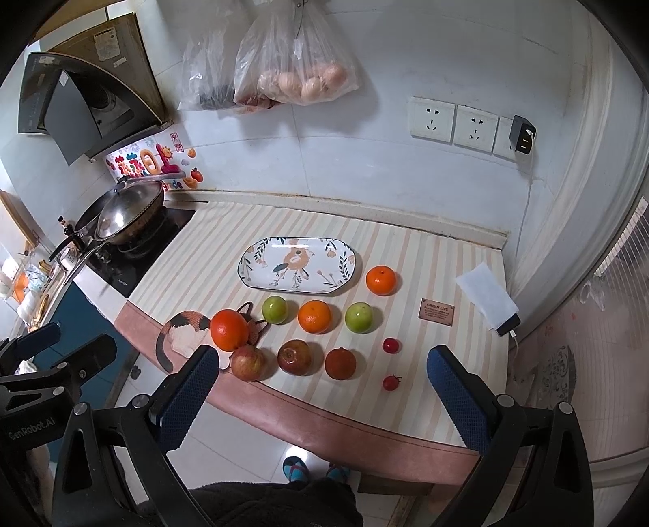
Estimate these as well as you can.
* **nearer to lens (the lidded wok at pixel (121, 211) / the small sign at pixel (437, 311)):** the small sign
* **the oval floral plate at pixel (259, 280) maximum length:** 27.7 cm
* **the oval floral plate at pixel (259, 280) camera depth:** 57.0 cm
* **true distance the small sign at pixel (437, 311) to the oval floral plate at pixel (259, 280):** 39.9 cm
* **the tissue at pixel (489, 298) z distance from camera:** 45.4 cm
